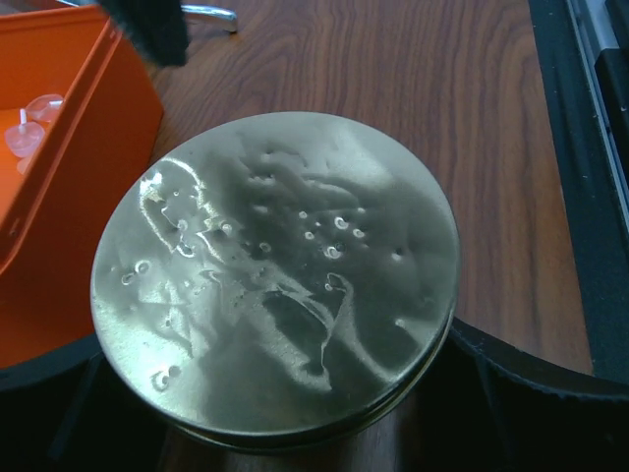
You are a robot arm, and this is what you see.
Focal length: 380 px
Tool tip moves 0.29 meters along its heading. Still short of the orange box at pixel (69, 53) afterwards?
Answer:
no
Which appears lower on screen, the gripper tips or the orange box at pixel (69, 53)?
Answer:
the gripper tips
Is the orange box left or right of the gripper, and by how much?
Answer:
left: 0.143 meters
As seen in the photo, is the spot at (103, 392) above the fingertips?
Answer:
no
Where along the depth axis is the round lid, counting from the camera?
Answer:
0.081 meters
